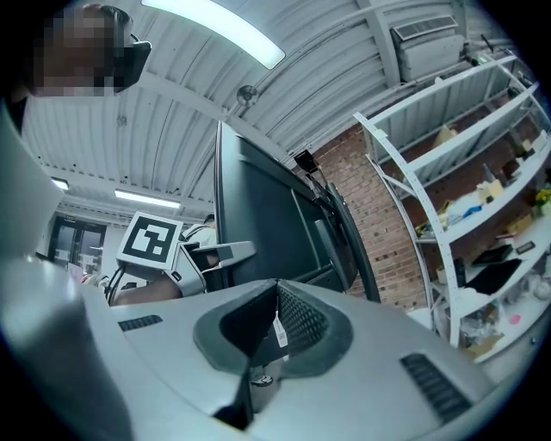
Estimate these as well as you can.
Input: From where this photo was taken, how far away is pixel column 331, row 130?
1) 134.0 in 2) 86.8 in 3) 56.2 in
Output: 3
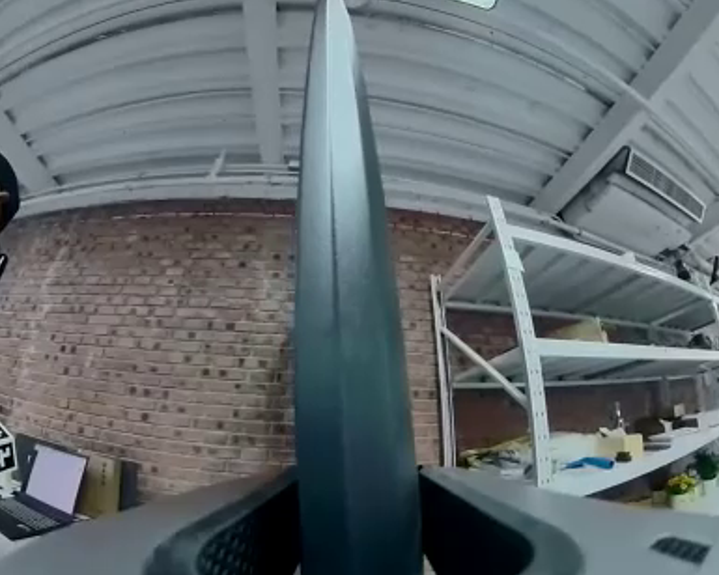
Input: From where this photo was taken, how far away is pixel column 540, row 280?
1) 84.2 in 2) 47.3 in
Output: 2
